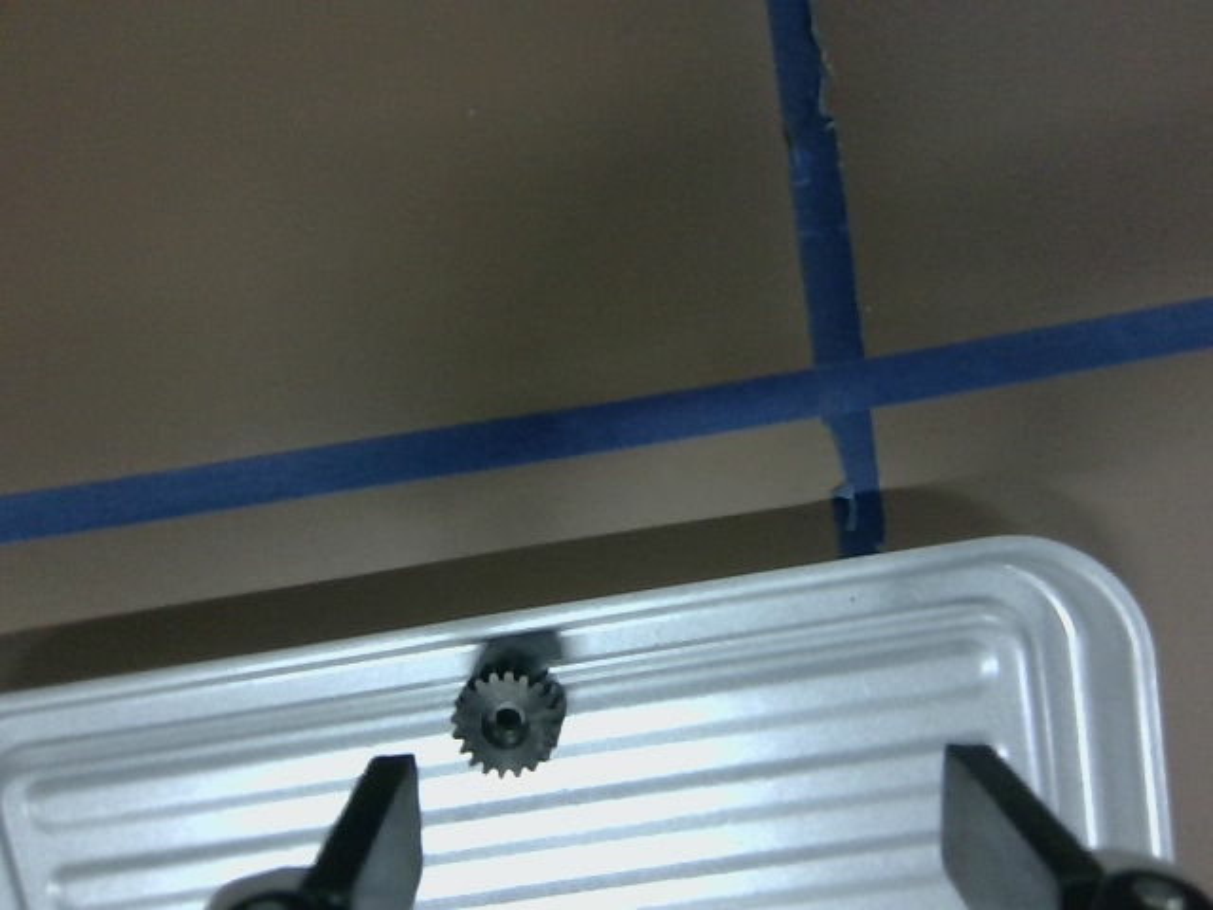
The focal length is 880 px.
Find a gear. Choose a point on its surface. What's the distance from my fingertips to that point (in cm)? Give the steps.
Where the fingertips would meet: at (675, 772), depth ≈ 16.0 cm
Gear: at (506, 719), depth ≈ 17.5 cm
Ahead = object depth - fingertip depth = 17.5 - 16.0 = 1.5 cm
Right of the fingertips ≈ -3.2 cm
Down from the fingertips ≈ -0.5 cm
Straight-line distance = √(ahead² + right² + down²) = √(1.5² + (-3.2)² + (-0.5)²) = 3.6 cm
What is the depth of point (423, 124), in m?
0.172
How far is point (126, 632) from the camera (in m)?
0.187
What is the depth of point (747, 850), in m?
0.187
